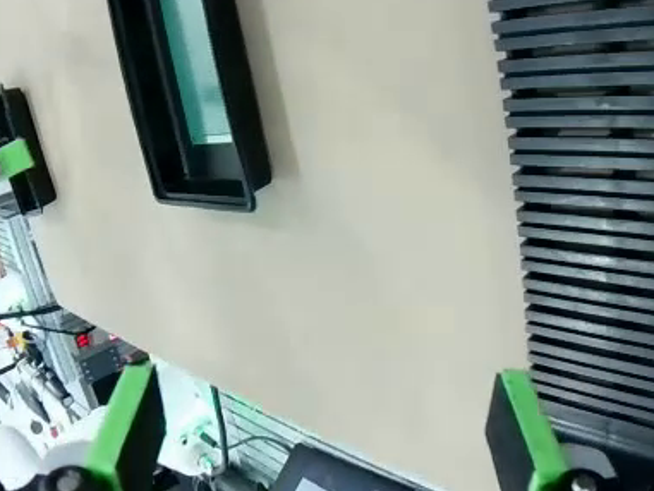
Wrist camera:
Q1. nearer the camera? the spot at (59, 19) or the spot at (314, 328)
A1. The spot at (314, 328).

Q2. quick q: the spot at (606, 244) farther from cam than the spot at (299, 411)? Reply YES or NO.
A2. NO.

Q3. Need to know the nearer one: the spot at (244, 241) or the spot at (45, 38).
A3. The spot at (244, 241).

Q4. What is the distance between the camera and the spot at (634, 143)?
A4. 8.0 inches.

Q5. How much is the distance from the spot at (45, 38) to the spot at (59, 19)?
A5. 2.4 inches.

